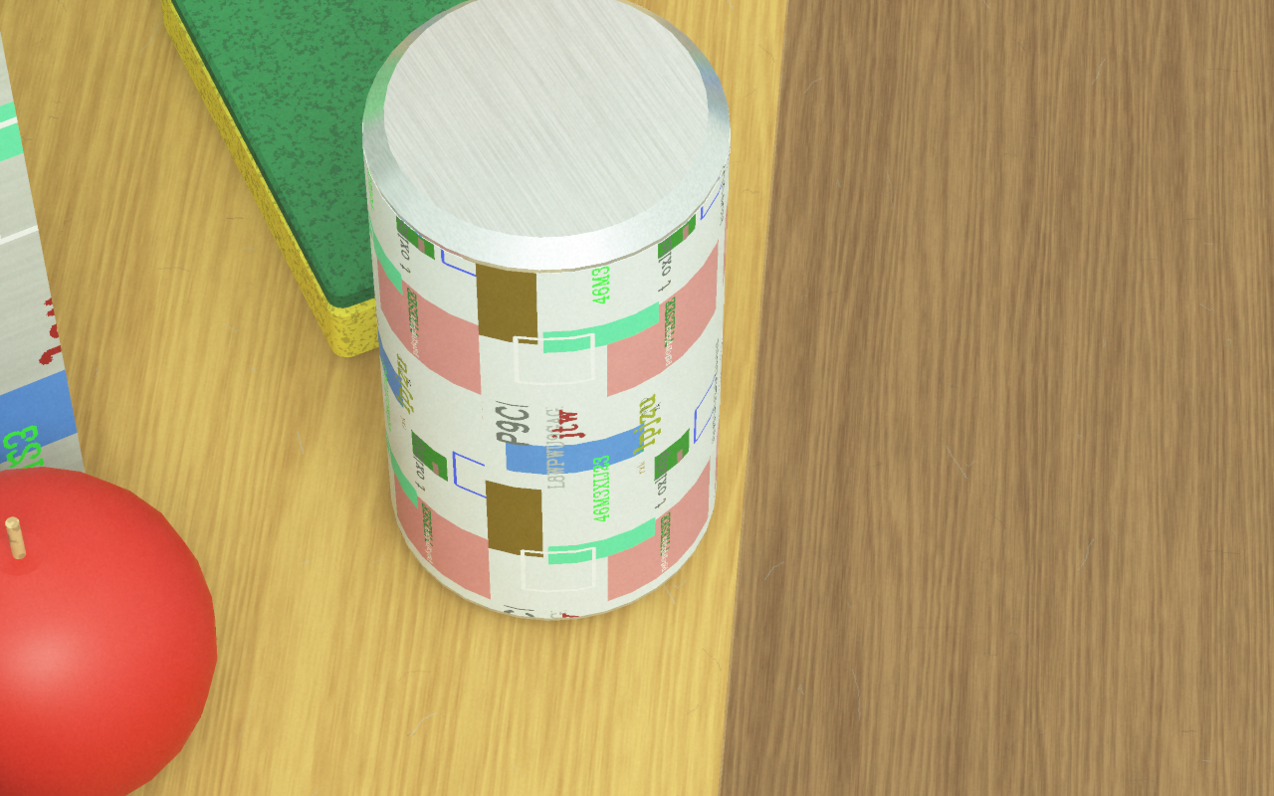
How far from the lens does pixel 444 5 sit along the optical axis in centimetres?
84.1

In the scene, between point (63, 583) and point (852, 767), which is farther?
point (852, 767)

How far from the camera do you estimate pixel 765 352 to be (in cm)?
188.4

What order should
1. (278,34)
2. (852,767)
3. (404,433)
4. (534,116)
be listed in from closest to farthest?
1. (534,116)
2. (404,433)
3. (278,34)
4. (852,767)

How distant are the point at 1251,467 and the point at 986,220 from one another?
7.44 inches

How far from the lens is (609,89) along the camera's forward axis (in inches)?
27.55

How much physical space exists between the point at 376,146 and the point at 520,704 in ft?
0.426

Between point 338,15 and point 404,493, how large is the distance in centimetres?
12.6

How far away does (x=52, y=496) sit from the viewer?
72.4 cm

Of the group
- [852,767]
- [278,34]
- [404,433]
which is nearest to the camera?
[404,433]

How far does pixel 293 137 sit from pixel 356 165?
1.6 centimetres

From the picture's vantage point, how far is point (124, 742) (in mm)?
717

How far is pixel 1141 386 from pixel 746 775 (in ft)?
0.949

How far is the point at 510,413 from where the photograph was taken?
2.352ft

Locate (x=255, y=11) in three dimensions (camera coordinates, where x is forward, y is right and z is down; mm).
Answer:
(840, -82, -83)

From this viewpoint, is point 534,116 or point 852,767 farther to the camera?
point 852,767

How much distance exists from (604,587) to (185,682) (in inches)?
3.53

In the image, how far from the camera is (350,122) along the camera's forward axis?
82.2cm

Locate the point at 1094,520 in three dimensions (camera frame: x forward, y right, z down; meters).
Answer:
(1.828, 0.214, 0.058)

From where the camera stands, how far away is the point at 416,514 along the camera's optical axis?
0.767 meters

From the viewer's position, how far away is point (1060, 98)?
6.492 feet

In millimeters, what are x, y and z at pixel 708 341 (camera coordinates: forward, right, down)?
(730, 13, -11)

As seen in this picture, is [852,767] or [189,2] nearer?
[189,2]
